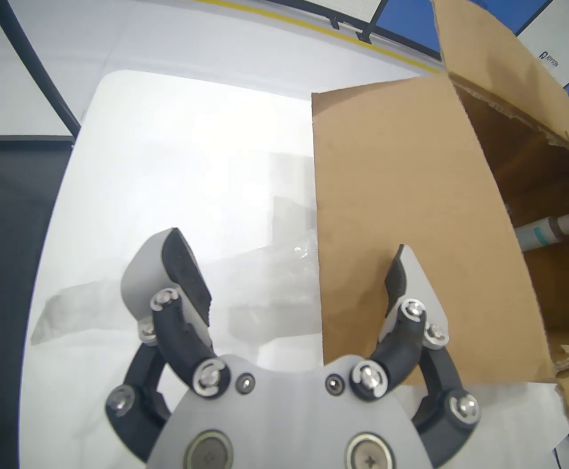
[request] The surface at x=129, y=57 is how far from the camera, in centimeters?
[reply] It's about 103 cm away.
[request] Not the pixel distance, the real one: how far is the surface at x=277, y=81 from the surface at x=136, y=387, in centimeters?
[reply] It comes to 159 cm.
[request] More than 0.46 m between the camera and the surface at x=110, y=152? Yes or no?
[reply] no
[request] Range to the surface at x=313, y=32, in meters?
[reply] It's about 1.62 m away.
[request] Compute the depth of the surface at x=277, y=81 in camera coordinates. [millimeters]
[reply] The camera is 1302 mm from the surface at x=277, y=81.
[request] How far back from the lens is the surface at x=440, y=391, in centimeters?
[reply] Looks like 7 cm.
